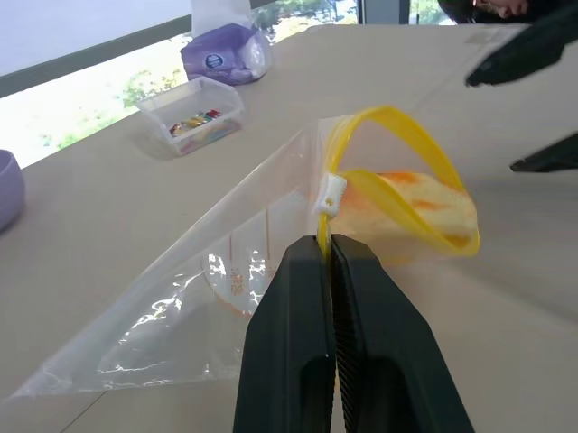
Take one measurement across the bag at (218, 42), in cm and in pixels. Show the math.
Real span ≈ 11.2 cm
Opposite edges: (190, 42), (268, 42)
Span in pixels = 268 - 190 = 78 px
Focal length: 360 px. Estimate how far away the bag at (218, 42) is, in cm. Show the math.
Distance = focal length · real span / span in pixels = 360 · 11.2 / 78 = 51.7 cm
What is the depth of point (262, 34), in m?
0.511
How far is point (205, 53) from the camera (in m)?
0.498
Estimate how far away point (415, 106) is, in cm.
34.8
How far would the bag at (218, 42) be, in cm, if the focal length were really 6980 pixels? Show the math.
Distance = focal length · real span / span in pixels = 6980 · 11.2 / 78 = 1002.3 cm
